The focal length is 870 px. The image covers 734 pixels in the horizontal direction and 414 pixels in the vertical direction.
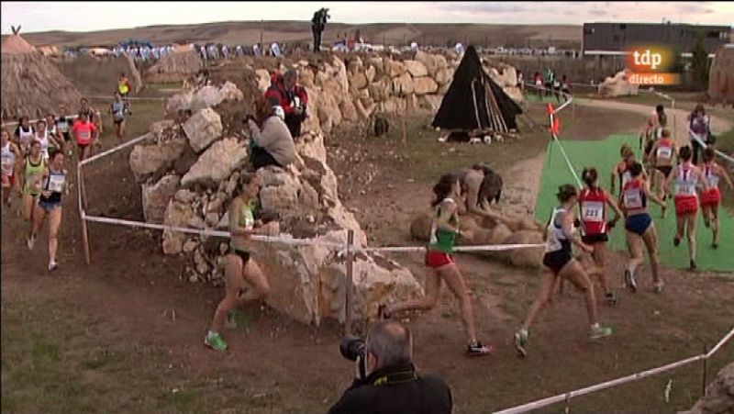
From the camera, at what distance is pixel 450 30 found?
27281mm

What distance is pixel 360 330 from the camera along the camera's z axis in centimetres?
794

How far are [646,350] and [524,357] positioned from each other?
1.13 meters

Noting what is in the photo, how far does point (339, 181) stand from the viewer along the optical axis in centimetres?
1509

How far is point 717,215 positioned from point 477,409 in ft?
20.2

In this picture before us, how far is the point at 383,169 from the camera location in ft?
55.8

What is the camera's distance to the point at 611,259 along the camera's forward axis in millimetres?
10688

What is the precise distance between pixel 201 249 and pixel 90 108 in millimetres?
10558

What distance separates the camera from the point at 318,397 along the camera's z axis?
21.7 feet

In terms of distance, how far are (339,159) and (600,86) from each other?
80.1ft

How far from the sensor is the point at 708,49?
33.7 m

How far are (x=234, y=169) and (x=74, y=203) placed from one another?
3.87 m

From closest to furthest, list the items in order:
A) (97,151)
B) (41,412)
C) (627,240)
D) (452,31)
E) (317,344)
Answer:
(41,412), (317,344), (627,240), (97,151), (452,31)

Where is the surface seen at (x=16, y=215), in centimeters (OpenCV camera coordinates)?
(-449, 11, 1115)

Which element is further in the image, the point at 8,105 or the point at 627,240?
the point at 8,105

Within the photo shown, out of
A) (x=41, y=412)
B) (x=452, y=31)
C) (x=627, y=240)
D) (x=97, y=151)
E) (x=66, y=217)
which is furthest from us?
(x=452, y=31)

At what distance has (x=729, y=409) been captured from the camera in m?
4.98

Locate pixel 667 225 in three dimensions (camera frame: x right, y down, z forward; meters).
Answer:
(4.32, 0.26, 12.51)

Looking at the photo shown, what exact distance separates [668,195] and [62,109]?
16137mm

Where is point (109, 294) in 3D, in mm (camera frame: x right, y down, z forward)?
(-2686, 910, 9070)

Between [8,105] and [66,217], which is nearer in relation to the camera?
[66,217]

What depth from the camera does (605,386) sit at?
5762 millimetres
